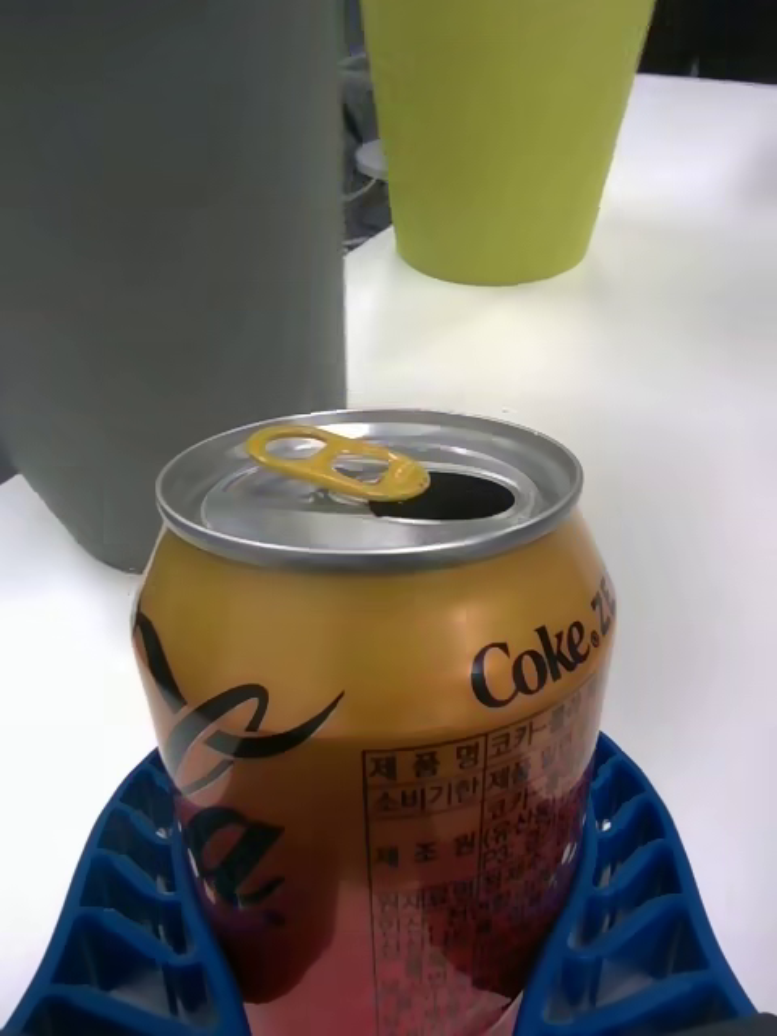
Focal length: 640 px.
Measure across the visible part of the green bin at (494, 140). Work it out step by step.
Physical size: about 16.4 cm
Opposite edges: (381, 143), (615, 143)
Size in the image = 615 - 381 = 234 px
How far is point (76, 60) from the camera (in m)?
0.151
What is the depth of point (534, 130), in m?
0.398
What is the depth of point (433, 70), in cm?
37.9
